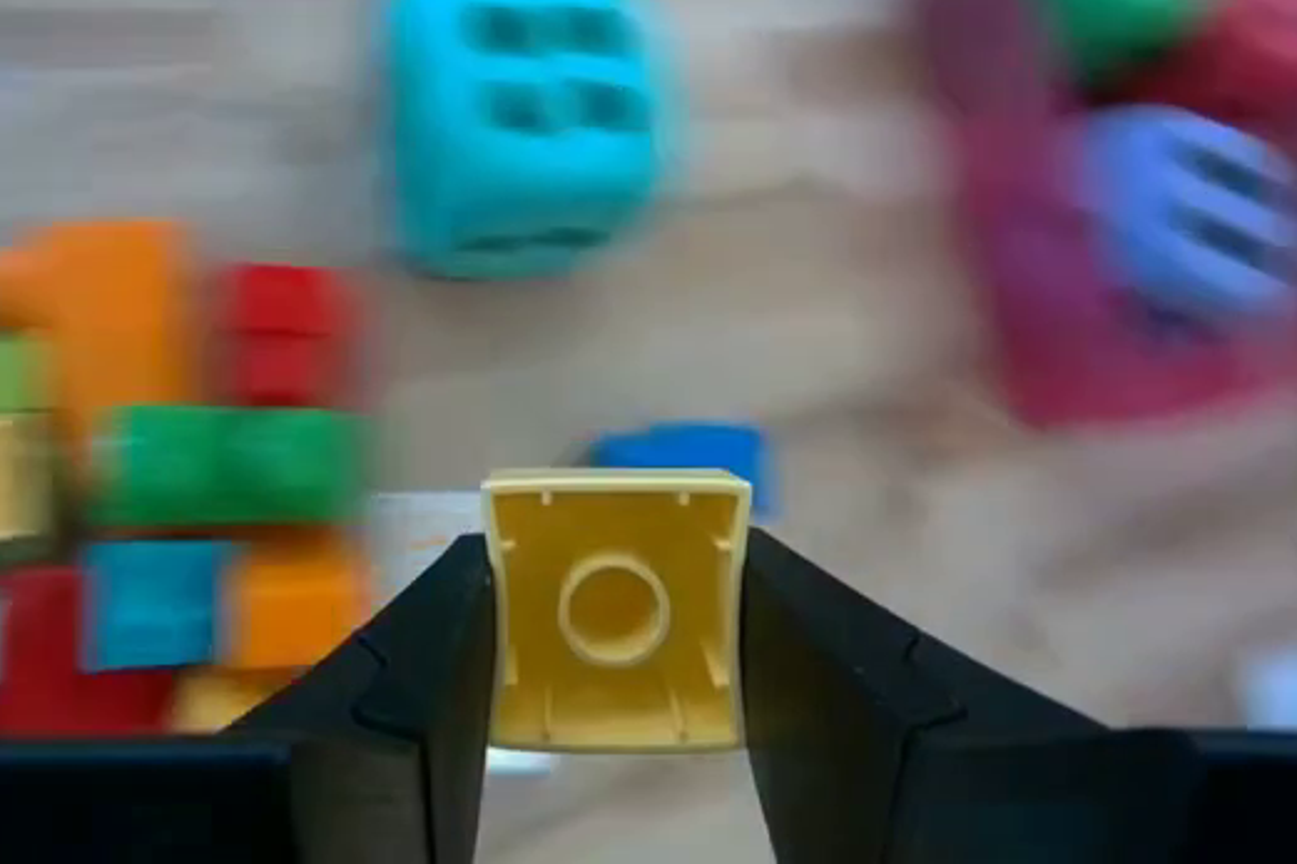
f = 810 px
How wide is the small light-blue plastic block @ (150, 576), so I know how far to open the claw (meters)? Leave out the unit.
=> 0.030
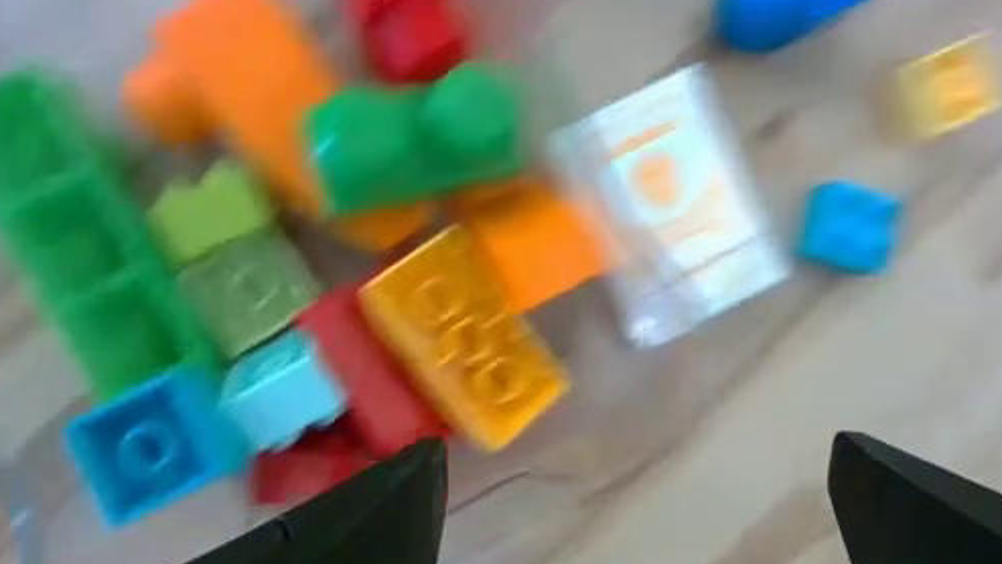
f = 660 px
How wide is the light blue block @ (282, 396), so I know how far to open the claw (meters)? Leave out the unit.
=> 0.030
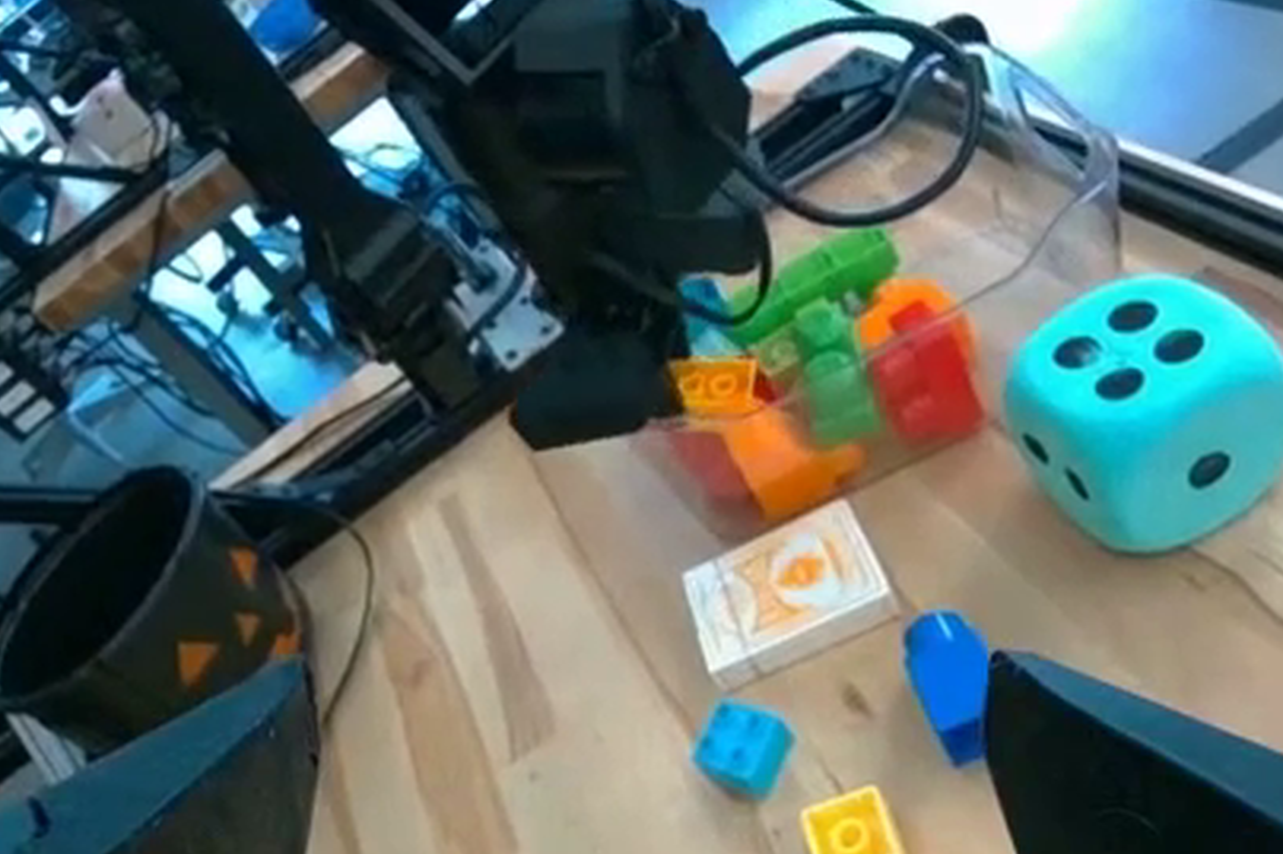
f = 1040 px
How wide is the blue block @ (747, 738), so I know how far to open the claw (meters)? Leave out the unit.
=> 0.036
